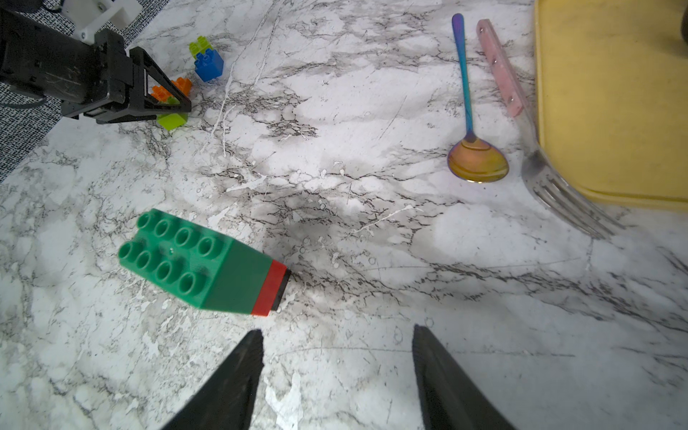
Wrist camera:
alignment move for the spoon? I need it in inches. A rough figure will do.

4 inches right and 1 inch up should do it.

Is the gap between the fingertips and the fork smaller than 5 inches? True or false?

False

How far sideways must you move the gripper to be aligned with the green toy block near (223, 276)? I need it in inches. A rough figure will do.

I'd say 2 inches left.

how much distance between gripper fingers and the blue brick
I need it in inches. A rough figure will do.

About 16 inches.

